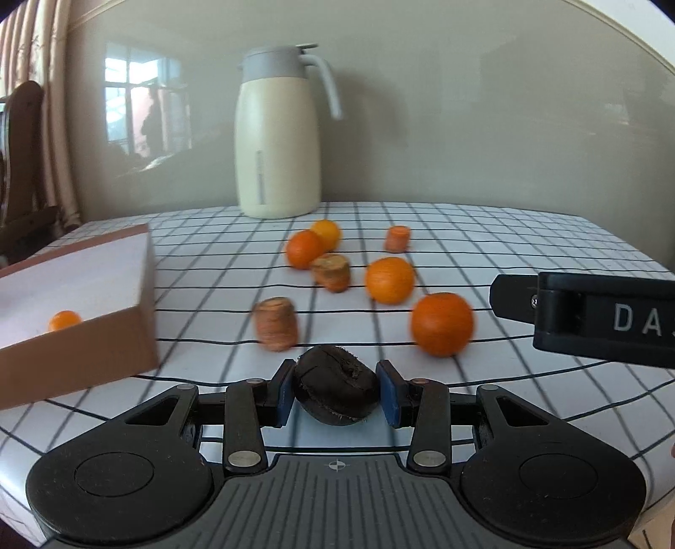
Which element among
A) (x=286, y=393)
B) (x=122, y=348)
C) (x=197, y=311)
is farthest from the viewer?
(x=197, y=311)

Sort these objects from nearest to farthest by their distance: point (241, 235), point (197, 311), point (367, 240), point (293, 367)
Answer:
point (293, 367) < point (197, 311) < point (367, 240) < point (241, 235)

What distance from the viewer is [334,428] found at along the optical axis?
0.475 feet

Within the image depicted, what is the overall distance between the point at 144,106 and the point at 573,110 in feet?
3.03

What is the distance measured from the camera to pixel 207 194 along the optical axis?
0.58 meters

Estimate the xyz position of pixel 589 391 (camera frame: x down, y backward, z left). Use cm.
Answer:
(6.3, -14.5, -16.1)

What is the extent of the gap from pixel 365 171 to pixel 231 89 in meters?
0.31

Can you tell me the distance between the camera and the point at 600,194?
54.3 cm

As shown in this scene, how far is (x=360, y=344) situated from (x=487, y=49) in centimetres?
62.1

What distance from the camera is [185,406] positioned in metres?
0.08

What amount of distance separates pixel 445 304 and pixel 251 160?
36.1cm

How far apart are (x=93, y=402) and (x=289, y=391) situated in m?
0.14

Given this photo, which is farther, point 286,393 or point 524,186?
point 524,186

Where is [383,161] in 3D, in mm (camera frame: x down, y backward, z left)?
(-243, -548, -86)

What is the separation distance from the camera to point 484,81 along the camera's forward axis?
0.46 meters

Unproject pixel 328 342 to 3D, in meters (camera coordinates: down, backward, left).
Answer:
(0.033, -0.206, 0.006)

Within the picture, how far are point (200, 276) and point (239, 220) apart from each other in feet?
0.64

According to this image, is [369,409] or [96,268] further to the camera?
[96,268]

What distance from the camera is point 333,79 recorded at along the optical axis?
379 millimetres

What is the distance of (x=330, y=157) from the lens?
1.790ft

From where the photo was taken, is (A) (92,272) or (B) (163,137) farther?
(B) (163,137)

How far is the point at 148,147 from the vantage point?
0.53 metres

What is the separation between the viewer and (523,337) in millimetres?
201
